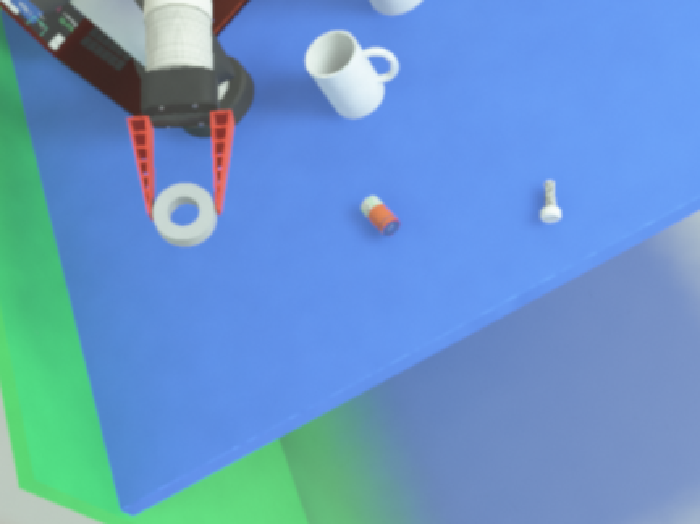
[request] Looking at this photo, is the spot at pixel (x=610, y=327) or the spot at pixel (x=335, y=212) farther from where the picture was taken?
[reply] spot at pixel (x=610, y=327)
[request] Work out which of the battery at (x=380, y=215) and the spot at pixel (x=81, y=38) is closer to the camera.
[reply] battery at (x=380, y=215)
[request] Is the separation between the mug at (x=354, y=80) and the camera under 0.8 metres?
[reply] No.
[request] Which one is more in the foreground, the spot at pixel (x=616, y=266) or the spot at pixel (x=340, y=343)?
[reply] spot at pixel (x=340, y=343)
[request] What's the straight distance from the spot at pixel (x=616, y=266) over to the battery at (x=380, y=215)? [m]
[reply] 0.74
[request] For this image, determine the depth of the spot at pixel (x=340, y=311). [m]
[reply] 1.32
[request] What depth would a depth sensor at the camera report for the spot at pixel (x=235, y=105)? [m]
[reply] 1.50
